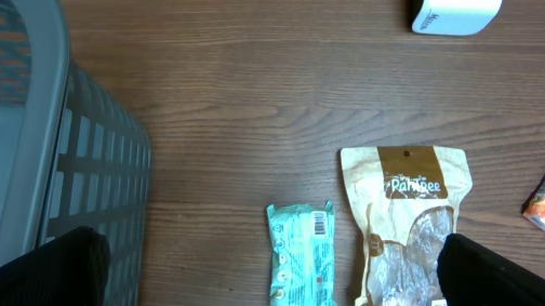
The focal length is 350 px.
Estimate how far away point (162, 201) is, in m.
0.422
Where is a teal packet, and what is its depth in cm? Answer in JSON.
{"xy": [302, 224], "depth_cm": 39.6}
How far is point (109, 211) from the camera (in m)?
0.274
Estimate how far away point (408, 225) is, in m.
0.380
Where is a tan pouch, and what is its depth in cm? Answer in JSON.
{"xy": [407, 182], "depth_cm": 39.1}
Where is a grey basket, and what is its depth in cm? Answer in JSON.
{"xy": [37, 154], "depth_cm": 13.1}
